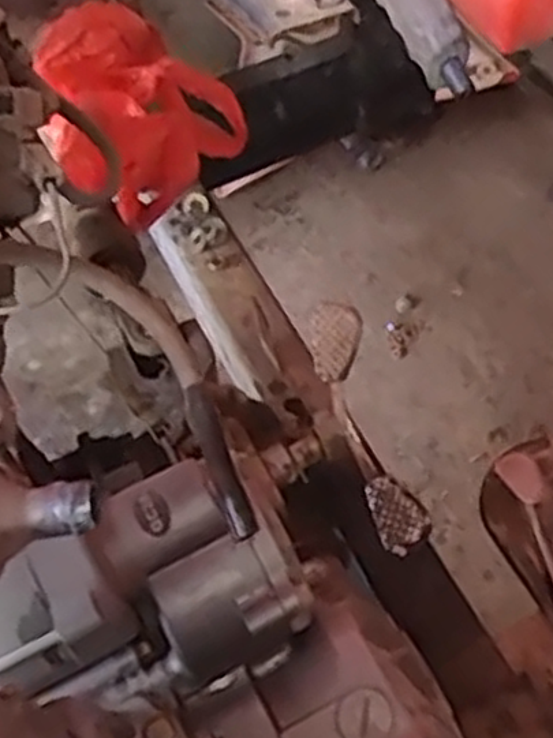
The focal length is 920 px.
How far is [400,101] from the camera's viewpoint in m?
1.04

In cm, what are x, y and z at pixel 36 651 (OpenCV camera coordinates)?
(-8.2, 9.7, 33.3)

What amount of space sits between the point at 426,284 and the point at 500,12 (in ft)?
1.67

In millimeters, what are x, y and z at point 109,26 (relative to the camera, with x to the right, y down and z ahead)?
(-116, -241, 653)

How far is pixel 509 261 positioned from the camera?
1132mm

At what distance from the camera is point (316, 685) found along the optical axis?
381mm

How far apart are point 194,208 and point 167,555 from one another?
46.5 centimetres

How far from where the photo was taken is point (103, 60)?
657 millimetres

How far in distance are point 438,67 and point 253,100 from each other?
15.47 inches

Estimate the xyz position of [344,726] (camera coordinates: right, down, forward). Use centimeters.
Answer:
(2.7, 14.0, 36.7)

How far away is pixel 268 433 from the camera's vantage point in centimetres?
49.5

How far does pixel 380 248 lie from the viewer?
3.860 ft

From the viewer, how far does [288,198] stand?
1.23 metres

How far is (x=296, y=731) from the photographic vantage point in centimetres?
37.0

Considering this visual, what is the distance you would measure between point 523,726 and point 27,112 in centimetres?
39.8

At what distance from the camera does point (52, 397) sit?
1079 millimetres

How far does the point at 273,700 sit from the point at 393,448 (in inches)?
25.08
